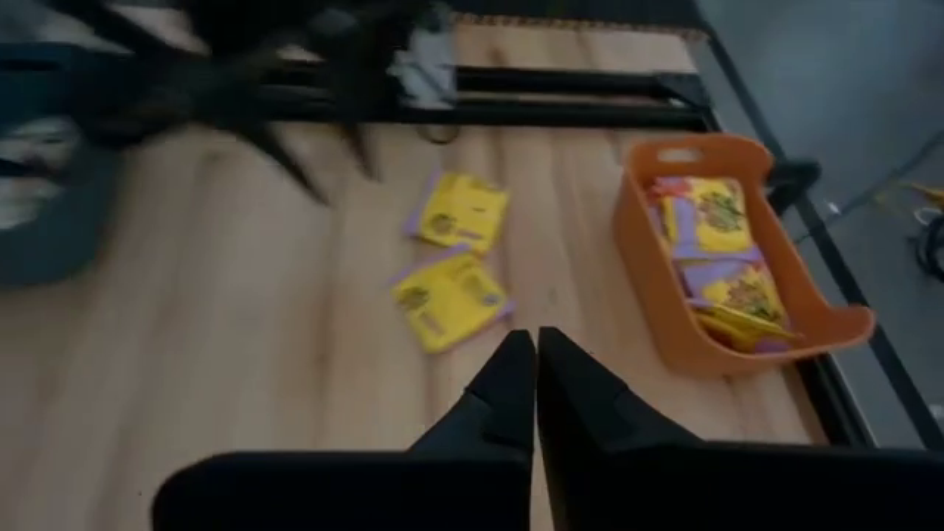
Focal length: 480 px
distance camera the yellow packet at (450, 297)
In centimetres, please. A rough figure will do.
It's 39 cm away.
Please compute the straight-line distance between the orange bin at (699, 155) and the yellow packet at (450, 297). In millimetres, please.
The distance is about 266 mm.
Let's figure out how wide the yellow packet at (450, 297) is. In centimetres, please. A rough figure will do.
About 8 cm across.
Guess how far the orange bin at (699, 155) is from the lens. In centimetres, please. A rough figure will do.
Around 44 cm.
